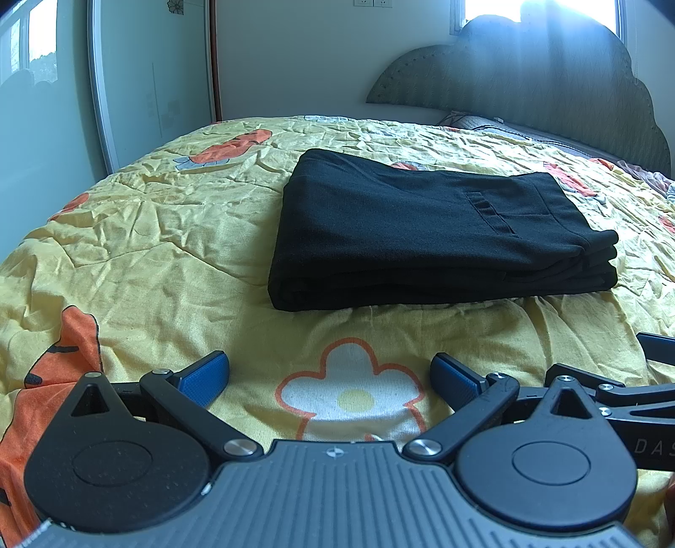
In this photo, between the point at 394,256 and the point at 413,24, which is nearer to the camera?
the point at 394,256

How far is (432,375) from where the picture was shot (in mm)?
138

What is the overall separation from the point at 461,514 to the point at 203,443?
5.6 centimetres

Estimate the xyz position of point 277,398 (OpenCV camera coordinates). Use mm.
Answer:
(-25, 51, 132)

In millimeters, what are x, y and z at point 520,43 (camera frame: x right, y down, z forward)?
(868, -1116, 945)

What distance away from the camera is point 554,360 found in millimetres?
144

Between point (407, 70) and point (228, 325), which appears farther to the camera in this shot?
point (407, 70)

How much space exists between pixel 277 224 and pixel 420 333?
149 millimetres

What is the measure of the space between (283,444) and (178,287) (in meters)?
0.16

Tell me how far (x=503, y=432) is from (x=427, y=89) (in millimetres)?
1505

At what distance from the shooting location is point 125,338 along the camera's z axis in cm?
14.9

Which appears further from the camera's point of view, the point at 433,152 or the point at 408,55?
the point at 408,55

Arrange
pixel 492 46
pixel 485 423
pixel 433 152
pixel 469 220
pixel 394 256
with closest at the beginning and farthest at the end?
pixel 485 423, pixel 394 256, pixel 469 220, pixel 433 152, pixel 492 46

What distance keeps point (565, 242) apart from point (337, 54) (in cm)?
141.3

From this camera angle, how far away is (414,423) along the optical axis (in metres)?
0.12

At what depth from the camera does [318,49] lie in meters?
1.16

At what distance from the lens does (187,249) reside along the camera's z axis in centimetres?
22.6

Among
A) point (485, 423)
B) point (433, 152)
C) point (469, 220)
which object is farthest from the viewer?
point (433, 152)

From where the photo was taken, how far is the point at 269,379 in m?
0.14

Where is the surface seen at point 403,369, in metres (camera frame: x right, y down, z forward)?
(0.033, 0.042, 0.146)

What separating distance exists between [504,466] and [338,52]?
155.4cm

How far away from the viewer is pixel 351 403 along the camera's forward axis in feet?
0.43

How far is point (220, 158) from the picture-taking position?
399 millimetres
